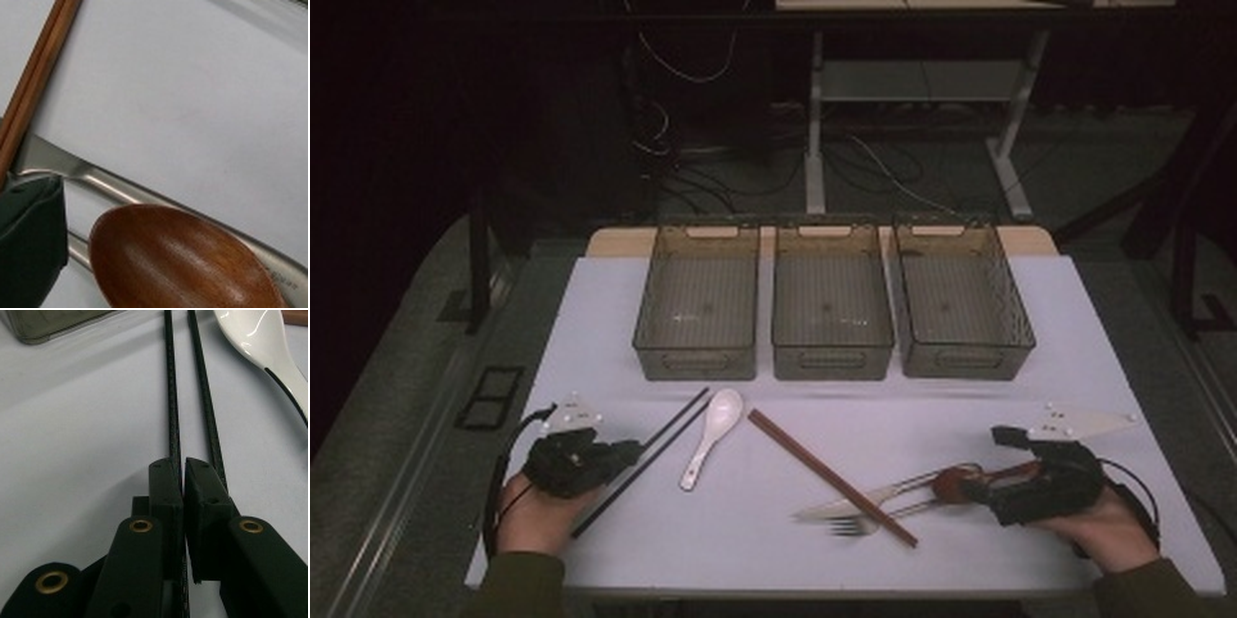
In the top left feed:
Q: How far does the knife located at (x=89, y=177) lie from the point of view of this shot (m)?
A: 0.173 meters
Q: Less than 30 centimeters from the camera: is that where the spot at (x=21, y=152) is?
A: yes
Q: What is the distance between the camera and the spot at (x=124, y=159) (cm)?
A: 18.0 centimeters
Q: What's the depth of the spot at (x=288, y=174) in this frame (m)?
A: 0.155 meters
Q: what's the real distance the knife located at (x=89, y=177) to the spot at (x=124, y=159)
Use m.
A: 0.018 meters
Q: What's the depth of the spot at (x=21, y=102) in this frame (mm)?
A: 205 millimeters
